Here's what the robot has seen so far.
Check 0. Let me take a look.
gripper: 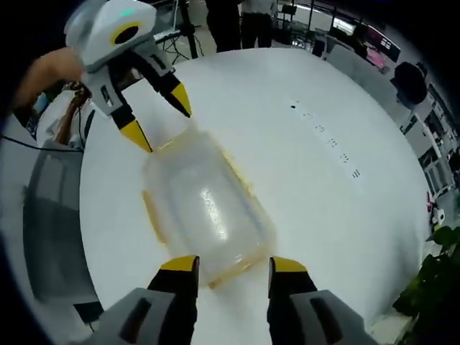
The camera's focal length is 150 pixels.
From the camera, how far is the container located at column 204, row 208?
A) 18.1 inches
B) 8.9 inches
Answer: B) 8.9 inches
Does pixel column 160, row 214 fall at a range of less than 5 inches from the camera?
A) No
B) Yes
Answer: A) No
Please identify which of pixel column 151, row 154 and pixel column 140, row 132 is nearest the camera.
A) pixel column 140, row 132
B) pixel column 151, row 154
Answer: A) pixel column 140, row 132
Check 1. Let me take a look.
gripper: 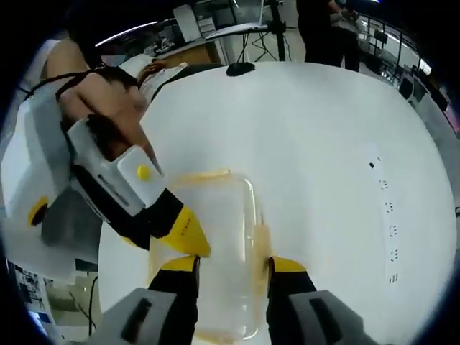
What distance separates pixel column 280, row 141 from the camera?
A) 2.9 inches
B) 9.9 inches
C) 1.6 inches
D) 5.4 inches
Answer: B) 9.9 inches
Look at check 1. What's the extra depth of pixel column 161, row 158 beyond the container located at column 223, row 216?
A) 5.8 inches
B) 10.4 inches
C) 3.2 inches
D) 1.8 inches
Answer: C) 3.2 inches
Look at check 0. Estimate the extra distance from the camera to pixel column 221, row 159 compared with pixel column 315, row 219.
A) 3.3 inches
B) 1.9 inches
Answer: B) 1.9 inches
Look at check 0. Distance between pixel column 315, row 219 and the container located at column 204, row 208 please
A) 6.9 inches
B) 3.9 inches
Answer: A) 6.9 inches
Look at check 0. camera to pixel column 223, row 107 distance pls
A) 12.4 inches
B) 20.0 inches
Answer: A) 12.4 inches
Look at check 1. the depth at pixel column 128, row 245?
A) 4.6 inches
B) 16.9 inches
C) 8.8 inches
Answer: C) 8.8 inches
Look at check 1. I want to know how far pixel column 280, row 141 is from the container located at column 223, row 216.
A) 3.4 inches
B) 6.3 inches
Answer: B) 6.3 inches
